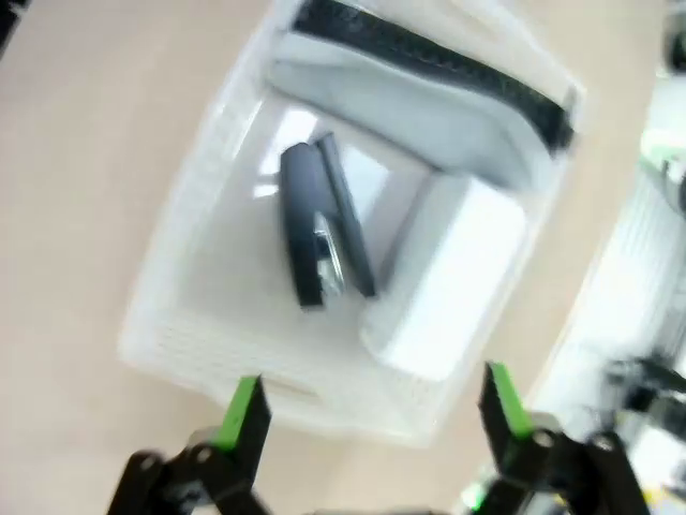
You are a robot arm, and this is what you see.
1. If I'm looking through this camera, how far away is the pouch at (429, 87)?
Looking through the camera, the pouch at (429, 87) is about 0.181 m away.
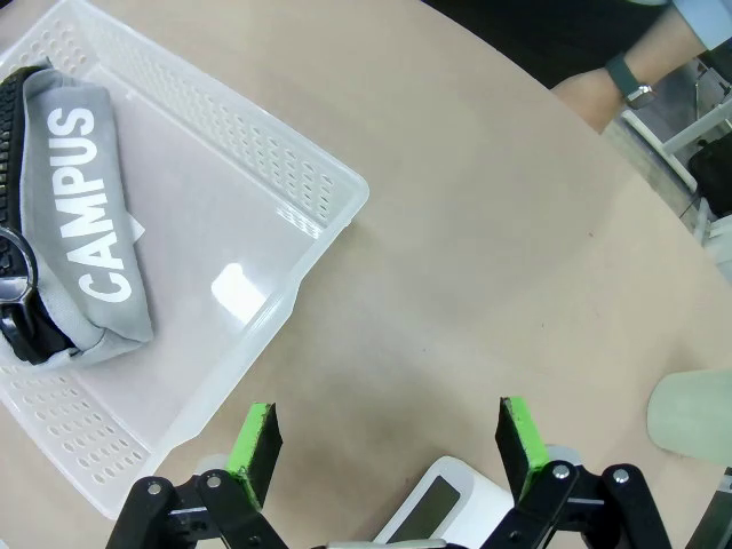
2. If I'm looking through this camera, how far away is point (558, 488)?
Looking through the camera, point (558, 488) is about 0.092 m away.
